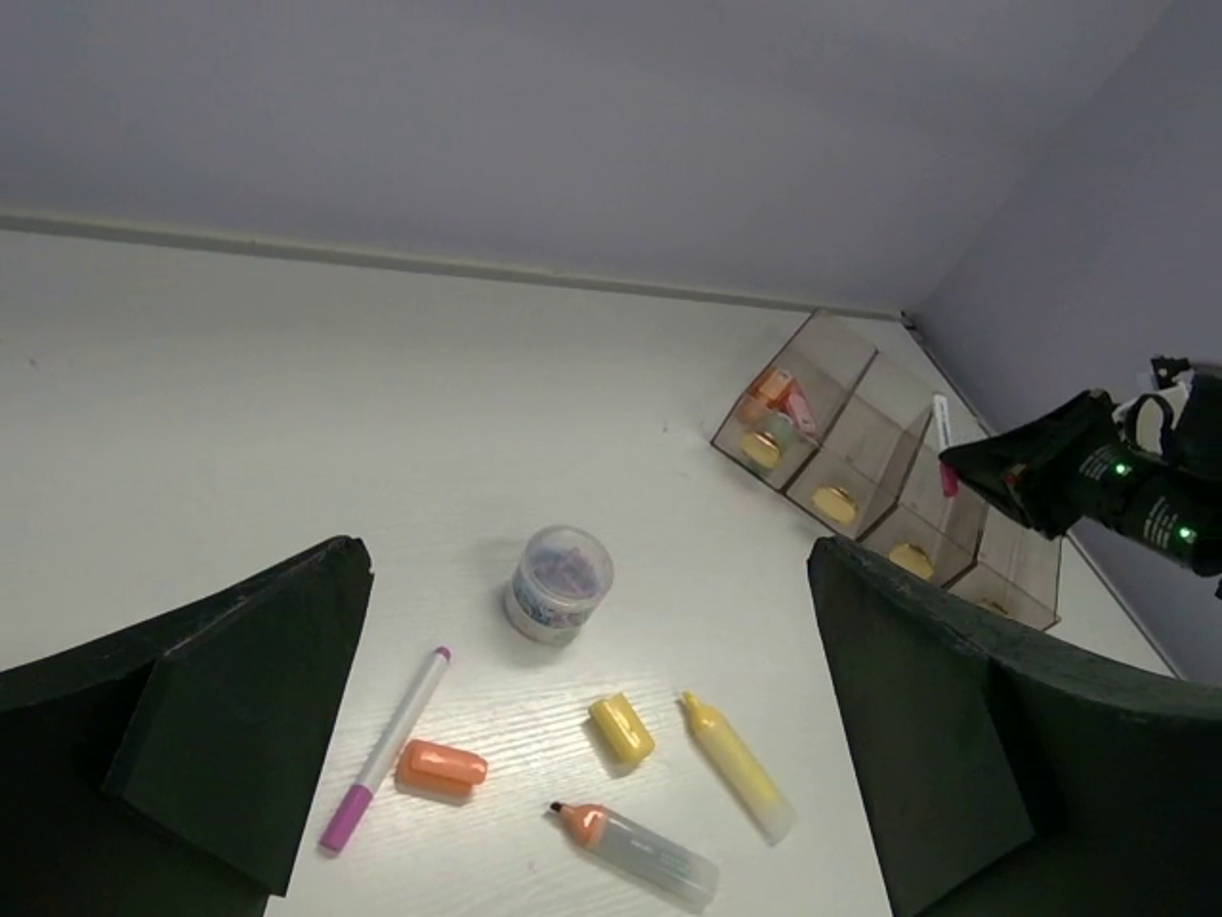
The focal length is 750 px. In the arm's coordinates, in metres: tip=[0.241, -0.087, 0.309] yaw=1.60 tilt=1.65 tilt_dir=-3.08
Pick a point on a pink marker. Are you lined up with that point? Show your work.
Pink marker: pixel (379, 763)
Going straight down, the gripper lands at: (380, 913)
Gap right in the picture ≈ -0.016 m
Gap up in the picture ≈ 0.068 m
Picture right, in the arm's axes = (cos(yaw), sin(yaw)) = (cos(1.60), sin(1.60)) = (-0.029, 1.000)
Picture up, in the arm's axes = (-sin(yaw), cos(yaw)) = (-1.000, -0.029)
Move = gap right · picture right + gap up · picture up = -0.016 · (-0.029, 1.000) + 0.068 · (-1.000, -0.029) = (-0.068, -0.018) m
New position = tip + move = (0.241, -0.087) + (-0.068, -0.018) = (0.173, -0.105) m
Distance to move = √((-0.068)² + (-0.018)²) = 0.070 m
Lined up (within 0.02 m)? 0.070 ≥ 0.02, so no
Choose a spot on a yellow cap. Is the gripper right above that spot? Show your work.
Yellow cap: pixel (613, 715)
Going straight down, the gripper lands at: (380, 913)
Gap right in the picture ≈ 0.113 m
Gap up in the picture ≈ 0.114 m
Picture right, in the arm's axes = (cos(yaw), sin(yaw)) = (cos(1.60), sin(1.60)) = (-0.029, 1.000)
Picture up, in the arm's axes = (-sin(yaw), cos(yaw)) = (-1.000, -0.029)
Move = gap right · picture right + gap up · picture up = 0.113 · (-0.029, 1.000) + 0.114 · (-1.000, -0.029) = (-0.117, 0.110) m
New position = tip + move = (0.241, -0.087) + (-0.117, 0.110) = (0.124, 0.023) m
Distance to move = √((-0.117)² + 0.110²) = 0.161 m
Lined up (within 0.02 m)? 0.161 ≥ 0.02, so no
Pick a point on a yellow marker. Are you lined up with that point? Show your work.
Yellow marker: pixel (711, 726)
Going straight down, the gripper lands at: (380, 913)
Gap right in the picture ≈ 0.182 m
Gap up in the picture ≈ 0.119 m
Picture right, in the arm's axes = (cos(yaw), sin(yaw)) = (cos(1.60), sin(1.60)) = (-0.029, 1.000)
Picture up, in the arm's axes = (-sin(yaw), cos(yaw)) = (-1.000, -0.029)
Move = gap right · picture right + gap up · picture up = 0.182 · (-0.029, 1.000) + 0.119 · (-1.000, -0.029) = (-0.124, 0.179) m
New position = tip + move = (0.241, -0.087) + (-0.124, 0.179) = (0.117, 0.092) m
Distance to move = √((-0.124)² + 0.179²) = 0.218 m
Lined up (within 0.02 m)? 0.218 ≥ 0.02, so no
